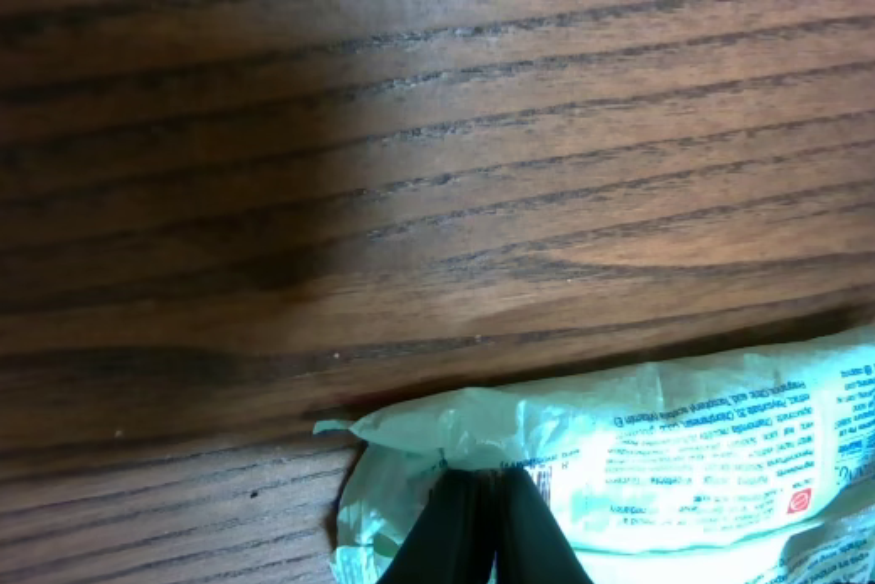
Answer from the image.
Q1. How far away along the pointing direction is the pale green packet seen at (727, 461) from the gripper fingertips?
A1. Around 0.008 meters to go.

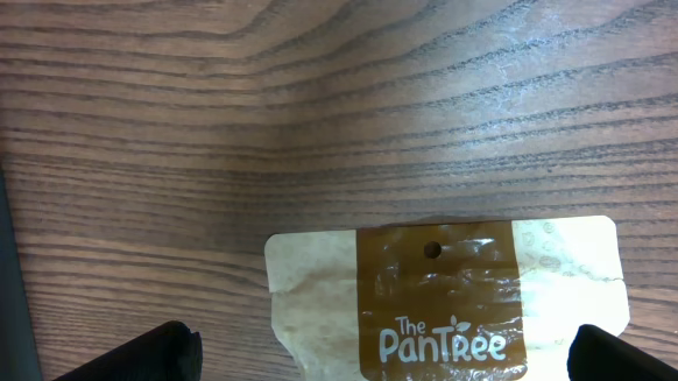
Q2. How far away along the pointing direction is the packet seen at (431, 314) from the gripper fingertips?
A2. Around 0.055 meters to go.

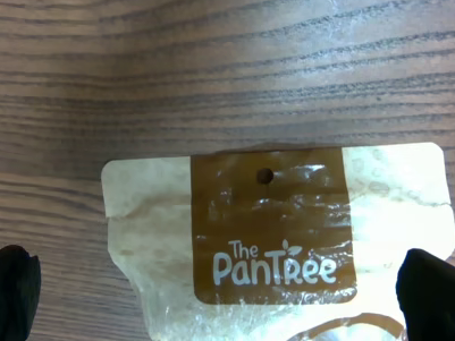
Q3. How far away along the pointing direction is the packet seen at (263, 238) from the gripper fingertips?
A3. Around 0.055 meters to go.

